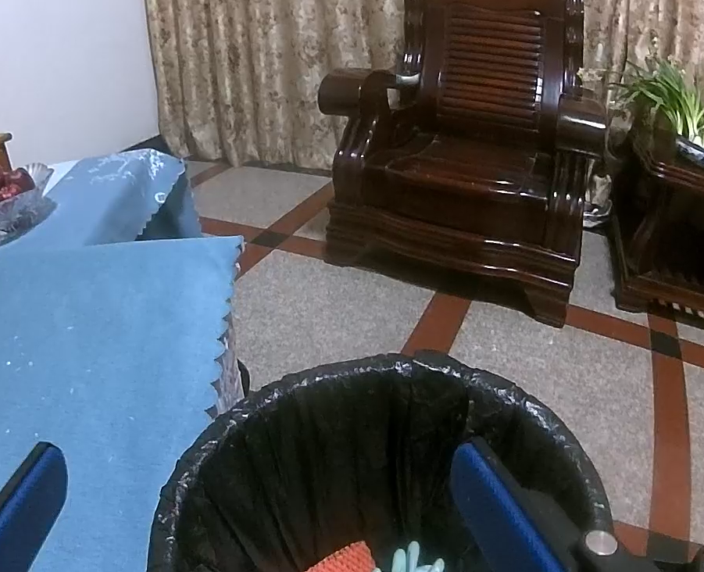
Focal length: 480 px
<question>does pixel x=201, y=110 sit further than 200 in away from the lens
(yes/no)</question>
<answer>no</answer>
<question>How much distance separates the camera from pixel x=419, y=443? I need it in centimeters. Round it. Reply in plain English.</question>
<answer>The camera is separated from pixel x=419, y=443 by 44 cm.</answer>
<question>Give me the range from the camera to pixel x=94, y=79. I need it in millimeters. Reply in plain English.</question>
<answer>The estimated depth of pixel x=94, y=79 from the camera is 2108 mm.</answer>
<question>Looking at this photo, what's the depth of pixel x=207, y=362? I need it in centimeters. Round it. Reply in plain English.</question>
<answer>Pixel x=207, y=362 appears at a camera distance of 49 cm.</answer>
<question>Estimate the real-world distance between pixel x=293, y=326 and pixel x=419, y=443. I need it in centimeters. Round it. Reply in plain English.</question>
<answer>The estimated distance from pixel x=419, y=443 to pixel x=293, y=326 is 94 cm.</answer>
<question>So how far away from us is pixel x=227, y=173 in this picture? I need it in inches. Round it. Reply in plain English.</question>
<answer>The distance between the lens and pixel x=227, y=173 is 97 in.</answer>
